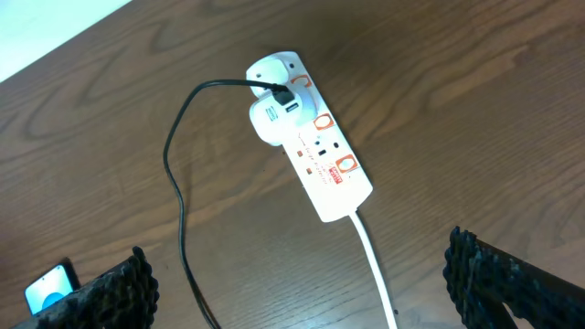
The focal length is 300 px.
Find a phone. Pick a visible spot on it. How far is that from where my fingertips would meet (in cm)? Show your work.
Where the fingertips would meet: at (289, 271), depth ≈ 9.5 cm
Phone: at (56, 284), depth ≈ 39.0 cm
Ahead = object depth - fingertip depth = 39.0 - 9.5 = 29.5 cm
Right of the fingertips ≈ -31.0 cm
Down from the fingertips ≈ 12.7 cm
Total distance = √(ahead² + right² + down²) = √(29.5² + (-31.0)² + 12.7²) = 44.6 cm
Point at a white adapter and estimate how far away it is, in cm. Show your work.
Pixel: (291, 117)
Edge pixels: (312, 202), (364, 172)
Size in pixels = √((364 - 312)² + (202 - 172)²) = 60 px
Real size ≈ 6.4 cm
Distance = focal length · real size / size in pixels = 300 · 6.4 / 60 = 32.0 cm
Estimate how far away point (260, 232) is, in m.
0.354
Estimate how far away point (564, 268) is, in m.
0.287
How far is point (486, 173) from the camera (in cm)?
31.3
